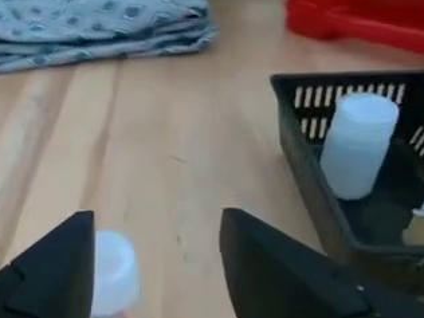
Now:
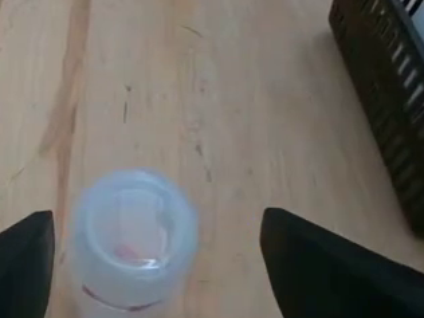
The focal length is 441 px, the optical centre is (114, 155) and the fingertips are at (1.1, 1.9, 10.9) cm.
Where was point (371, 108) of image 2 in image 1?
[310, 203]
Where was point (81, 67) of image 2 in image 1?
[97, 188]
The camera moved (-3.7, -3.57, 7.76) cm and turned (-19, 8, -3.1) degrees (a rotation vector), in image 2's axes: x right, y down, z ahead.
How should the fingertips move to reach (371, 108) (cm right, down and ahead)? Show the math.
Match in image 1: (310, 203)
Lens distortion: small
Without the rotation = (310, 203) rotated by (19, -8, 3.1) degrees = (243, 65)
Disparity in x = 243 - 371 = -128 px
Pixels from centre = 243 - 114 = 129 px
Depth = (focal length * move right - pixels from centre * move ahead) / disparity = (441 * (-3.7) - 129 * 7.76) / (-128) = (-1631.7 - 1001.04) / (-128) = -2632.74 / (-128) = 20.6 cm
Right of the camera = (x - centre x) * depth / focal length = (371 - 114) * 20.6 / 441 = 12.0 cm
Down from the camera = (y - centre y) * depth / focal length = (108 - 155) * 20.6 / 441 = -2.2 cm
Offset = (right, down, depth) - fingertips = (12.0, -2.2, 20.6) - (1.1, 1.9, 10.9) = (10.9, -4.1, 9.7) cm
Would the fingertips close on that exact spot? no
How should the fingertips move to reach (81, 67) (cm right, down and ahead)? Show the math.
Match in image 1: (97, 188)
Lens distortion: small
Without the rotation = (97, 188) rotated by (19, -8, 3.1) degrees = (35, 36)
Disparity in x = 35 - 81 = -46 px
Pixels from centre = 35 - 114 = -79 px
Depth = (focal length * move right - pixels from centre * move ahead) / disparity = (441 * (-3.7) - (-79) * 7.76) / (-46) = (-1631.7 - (-613.04)) / (-46) = -1018.66 / (-46) = 22.1 cm
Right of the camera = (x - centre x) * depth / focal length = (81 - 114) * 22.1 / 441 = -1.7 cm
Down from the camera = (y - centre y) * depth / focal length = (67 - 155) * 22.1 / 441 = -4.4 cm
Offset = (right, down, depth) - fingertips = (-1.7, -4.4, 22.1) - (1.1, 1.9, 10.9) = (-2.8, -6.3, 11.2) cm
Would the fingertips close on that exact spot? no
